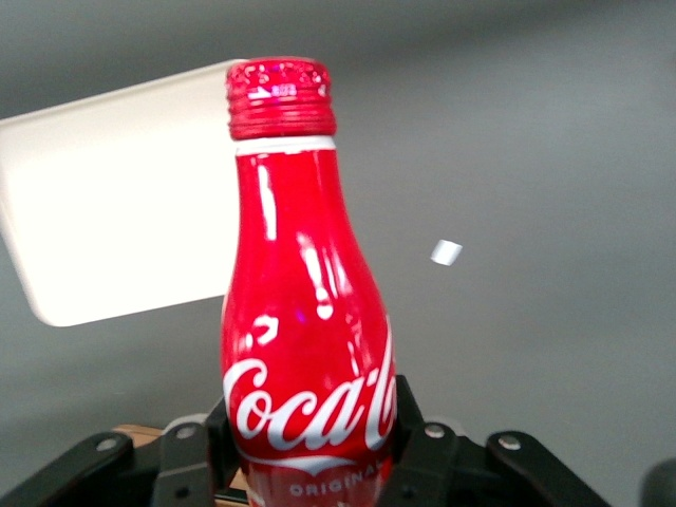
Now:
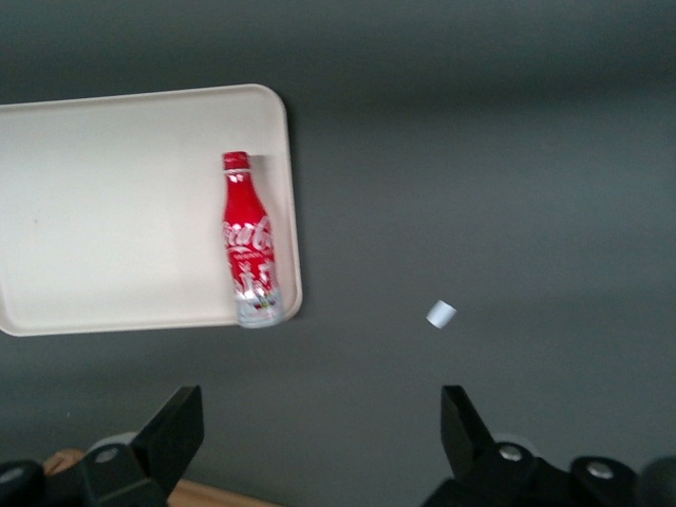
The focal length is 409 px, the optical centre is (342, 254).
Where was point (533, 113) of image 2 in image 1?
[485, 41]
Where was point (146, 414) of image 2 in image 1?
[178, 380]
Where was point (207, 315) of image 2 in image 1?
[216, 280]
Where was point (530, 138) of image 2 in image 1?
[485, 65]
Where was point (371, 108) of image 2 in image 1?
[332, 63]
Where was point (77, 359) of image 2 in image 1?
[109, 339]
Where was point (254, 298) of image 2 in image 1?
hidden
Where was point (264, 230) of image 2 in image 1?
hidden
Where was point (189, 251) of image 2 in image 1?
[190, 225]
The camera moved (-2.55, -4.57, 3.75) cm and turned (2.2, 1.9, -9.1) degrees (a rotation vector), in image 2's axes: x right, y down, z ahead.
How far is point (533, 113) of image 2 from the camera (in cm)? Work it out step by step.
In image 1: (485, 41)
Lens distortion: small
Corrected for the turn = (485, 41) rotated by (-2.2, -1.9, 9.1) degrees = (497, 86)
Parallax in x = 497 - 533 = -36 px
Pixels from centre = 497 - 342 = 155 px
Depth = (focal length · move right - pixels from centre · move ahead) / parallax = (409 · (-2.55) - 155 · 3.75) / (-36) = (-1042.95 - 581.25) / (-36) = -1624.2 / (-36) = 45.1 cm
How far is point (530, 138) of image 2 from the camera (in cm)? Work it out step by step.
In image 1: (485, 65)
Lens distortion: small
Corrected for the turn = (485, 65) rotated by (-2.2, -1.9, 9.1) degrees = (494, 109)
Parallax in x = 494 - 530 = -36 px
Pixels from centre = 494 - 342 = 152 px
Depth = (focal length · move right - pixels from centre · move ahead) / parallax = (409 · (-2.55) - 152 · 3.75) / (-36) = (-1042.95 - 570) / (-36) = -1612.95 / (-36) = 44.8 cm
